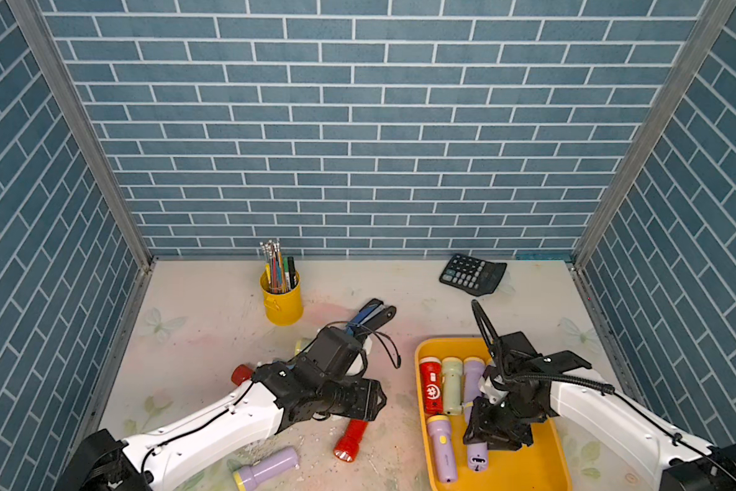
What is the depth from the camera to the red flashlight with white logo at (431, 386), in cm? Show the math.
Physical size ≈ 12.3 cm
Edge pixels: (431, 358), (431, 414)
Size in the image = 414 − 358 = 56 px
Focal length ≈ 460 px
Depth = focal length × physical size / size in the image = 460 × 12.3 / 56 = 101.0 cm
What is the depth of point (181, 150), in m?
1.033
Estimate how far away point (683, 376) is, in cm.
90.3
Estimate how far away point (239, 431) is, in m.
0.527
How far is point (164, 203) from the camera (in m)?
1.151
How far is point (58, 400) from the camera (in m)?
0.907
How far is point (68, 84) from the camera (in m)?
0.903
